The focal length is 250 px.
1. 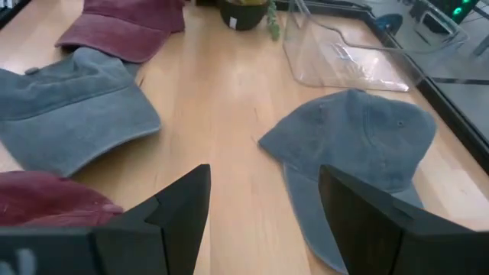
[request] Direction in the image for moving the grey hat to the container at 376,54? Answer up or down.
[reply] up
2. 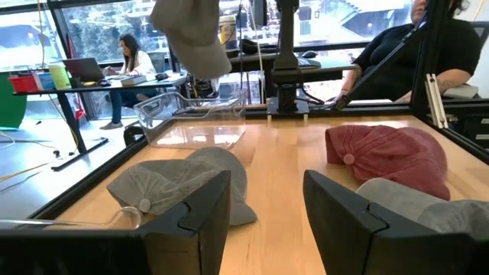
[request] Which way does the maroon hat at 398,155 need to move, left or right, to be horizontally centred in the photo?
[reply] left
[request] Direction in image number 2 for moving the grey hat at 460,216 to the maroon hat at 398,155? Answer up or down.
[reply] up
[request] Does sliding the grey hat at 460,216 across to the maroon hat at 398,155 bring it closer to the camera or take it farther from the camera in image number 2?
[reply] farther
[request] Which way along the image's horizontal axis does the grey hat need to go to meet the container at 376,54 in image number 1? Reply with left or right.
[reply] right
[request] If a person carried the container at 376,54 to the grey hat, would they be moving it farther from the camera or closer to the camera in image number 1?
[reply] closer
